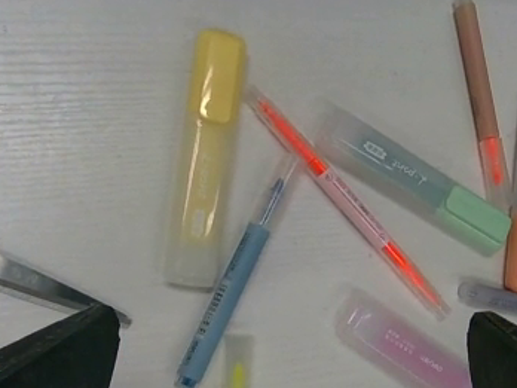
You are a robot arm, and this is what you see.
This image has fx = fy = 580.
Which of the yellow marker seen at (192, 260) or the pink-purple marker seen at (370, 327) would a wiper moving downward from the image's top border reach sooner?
the yellow marker
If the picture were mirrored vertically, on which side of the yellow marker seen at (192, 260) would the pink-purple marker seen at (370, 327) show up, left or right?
right
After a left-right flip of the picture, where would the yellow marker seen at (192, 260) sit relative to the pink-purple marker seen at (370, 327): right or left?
right
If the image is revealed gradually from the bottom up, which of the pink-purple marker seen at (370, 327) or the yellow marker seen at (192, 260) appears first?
the pink-purple marker
